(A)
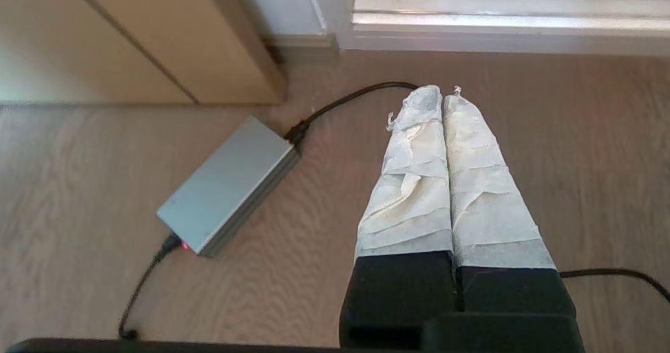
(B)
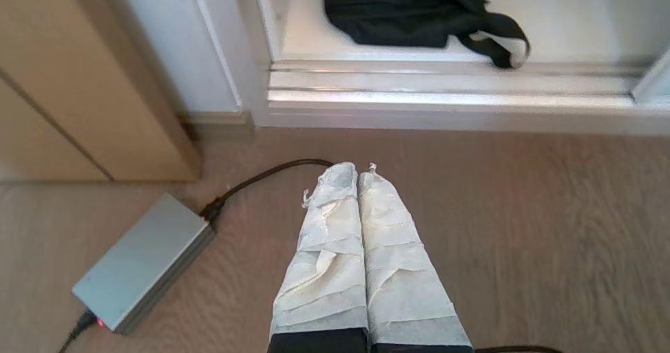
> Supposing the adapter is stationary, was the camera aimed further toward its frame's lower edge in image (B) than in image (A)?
no
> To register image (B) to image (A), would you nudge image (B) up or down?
up
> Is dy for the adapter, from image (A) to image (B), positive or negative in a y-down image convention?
positive
